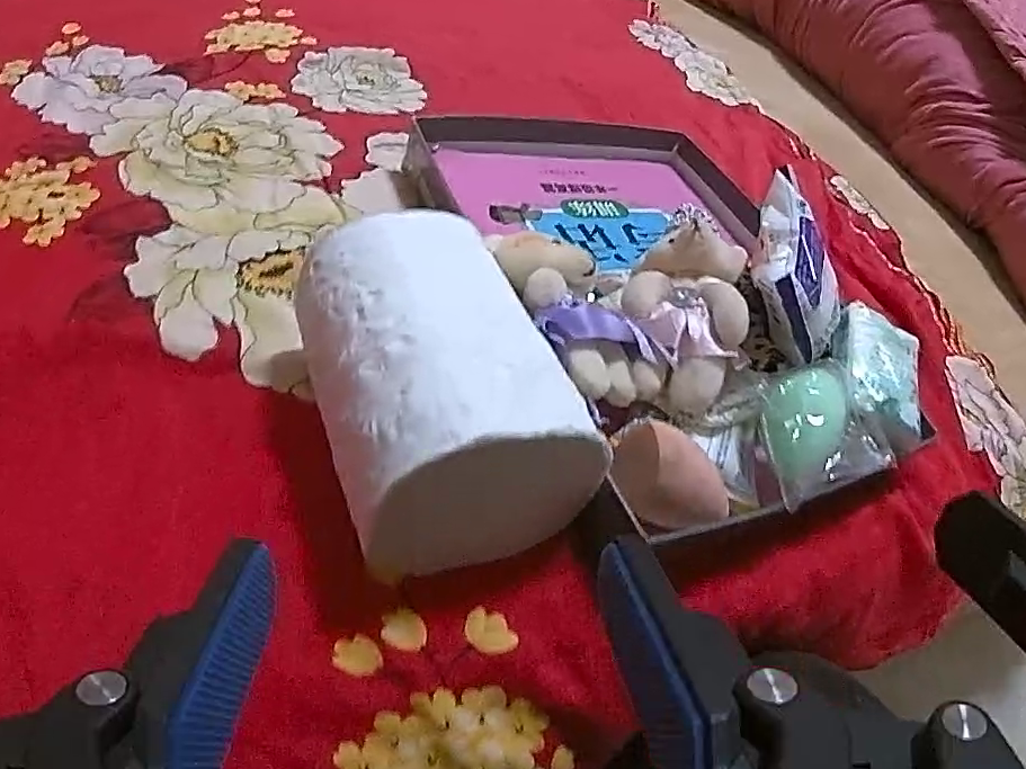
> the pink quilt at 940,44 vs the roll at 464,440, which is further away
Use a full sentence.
Out of the pink quilt and the roll at 464,440, the one further from the camera is the pink quilt.
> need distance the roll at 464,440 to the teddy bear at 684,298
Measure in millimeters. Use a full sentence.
Taking depth into account, the roll at 464,440 and the teddy bear at 684,298 are 157mm apart.
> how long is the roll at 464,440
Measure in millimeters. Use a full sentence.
Physically, the roll at 464,440 is about 144mm in length.
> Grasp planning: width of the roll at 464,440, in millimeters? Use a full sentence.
The width of the roll at 464,440 is 86mm.
